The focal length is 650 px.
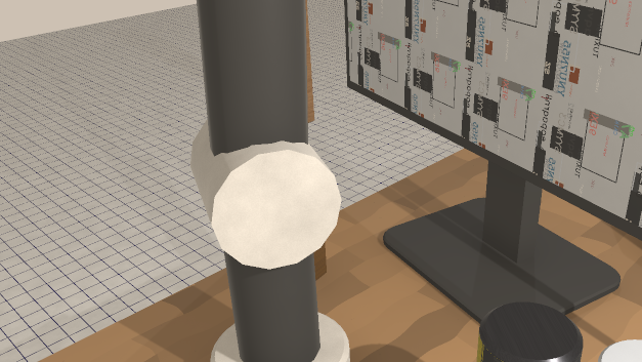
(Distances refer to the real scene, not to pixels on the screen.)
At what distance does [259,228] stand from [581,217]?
0.486m

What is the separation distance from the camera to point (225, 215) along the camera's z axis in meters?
0.422

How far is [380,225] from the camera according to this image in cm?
77.8

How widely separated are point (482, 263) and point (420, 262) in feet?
0.216

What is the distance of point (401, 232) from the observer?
0.741 m

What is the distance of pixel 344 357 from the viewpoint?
52.8 centimetres

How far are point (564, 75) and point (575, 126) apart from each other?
0.044m

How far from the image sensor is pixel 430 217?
2.515 feet

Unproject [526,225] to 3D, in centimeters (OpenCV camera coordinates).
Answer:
(21.1, 4.5, 65.6)

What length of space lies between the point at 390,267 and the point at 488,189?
0.441 ft

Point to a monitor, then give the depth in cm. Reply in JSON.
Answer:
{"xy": [605, 110], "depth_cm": 51.0}

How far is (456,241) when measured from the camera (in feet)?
2.352

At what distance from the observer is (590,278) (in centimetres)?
64.0

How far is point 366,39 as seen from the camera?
2.659 ft

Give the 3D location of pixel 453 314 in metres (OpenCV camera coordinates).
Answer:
(0.128, 0.129, 0.619)
